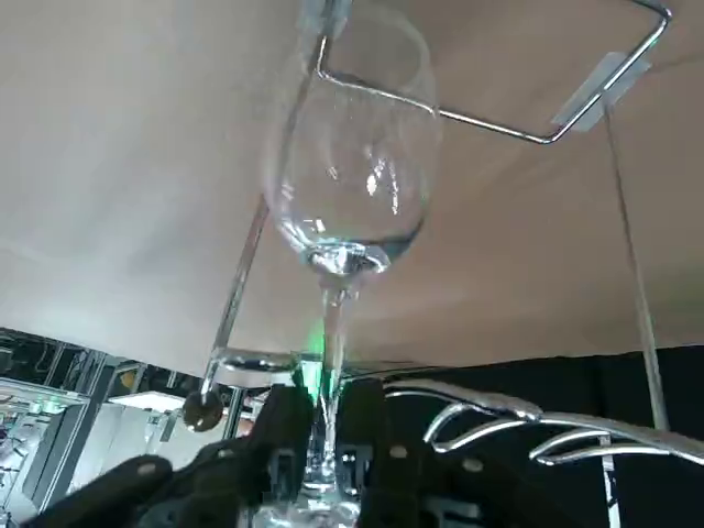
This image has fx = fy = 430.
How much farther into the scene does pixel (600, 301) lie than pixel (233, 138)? 19.7 centimeters.
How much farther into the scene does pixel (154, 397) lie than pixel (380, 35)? 262.5 centimeters.
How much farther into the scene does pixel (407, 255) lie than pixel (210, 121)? 16.9 centimeters.
